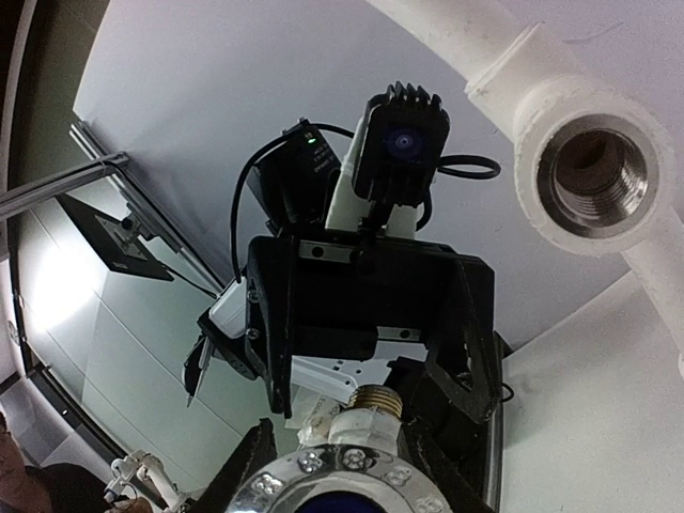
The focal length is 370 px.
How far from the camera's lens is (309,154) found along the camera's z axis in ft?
0.79

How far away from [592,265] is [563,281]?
0.163 ft

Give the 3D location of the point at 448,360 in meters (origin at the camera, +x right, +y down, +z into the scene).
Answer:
(0.058, 0.053, 0.177)

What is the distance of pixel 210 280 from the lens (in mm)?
652

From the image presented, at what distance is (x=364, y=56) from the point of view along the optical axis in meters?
0.43

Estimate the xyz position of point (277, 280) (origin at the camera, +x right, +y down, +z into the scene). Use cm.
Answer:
(-2.3, 1.0, 14.9)

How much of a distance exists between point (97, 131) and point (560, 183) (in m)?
0.85

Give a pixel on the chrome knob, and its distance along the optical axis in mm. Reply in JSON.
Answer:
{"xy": [347, 482], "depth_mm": 60}

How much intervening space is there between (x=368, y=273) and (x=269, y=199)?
0.312 ft

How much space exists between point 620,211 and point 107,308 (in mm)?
1972

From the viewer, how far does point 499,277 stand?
49.7 centimetres

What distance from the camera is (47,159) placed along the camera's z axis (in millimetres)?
1365

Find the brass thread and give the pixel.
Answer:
(376, 401)

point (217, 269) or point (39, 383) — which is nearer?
point (217, 269)

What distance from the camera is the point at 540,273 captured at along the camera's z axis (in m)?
0.47

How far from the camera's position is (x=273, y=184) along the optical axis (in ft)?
0.80

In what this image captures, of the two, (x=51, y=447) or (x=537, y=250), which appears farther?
(x=51, y=447)

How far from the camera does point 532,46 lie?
0.241 ft

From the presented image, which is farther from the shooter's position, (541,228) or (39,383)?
(39,383)
